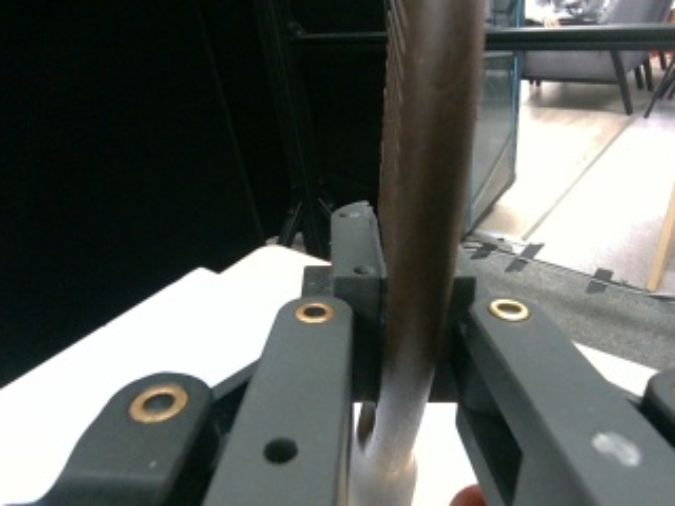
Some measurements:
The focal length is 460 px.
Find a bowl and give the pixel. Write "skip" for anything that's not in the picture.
skip
From where the camera sits, does the surface at (x=228, y=157) lie nearer than the brown handle? Write "skip" for anything that's not in the picture.
No.
Is the surface at (x=20, y=393) or is the surface at (x=304, y=66) the farther one from the camera? Answer in a sentence.
Of the two, the surface at (x=20, y=393) and the surface at (x=304, y=66), the farther is the surface at (x=304, y=66).
Which object has the greater depth, the surface at (x=193, y=306) or the surface at (x=207, y=83)? Answer in a sentence.
When the surface at (x=193, y=306) and the surface at (x=207, y=83) are compared by camera distance, the farther is the surface at (x=207, y=83).
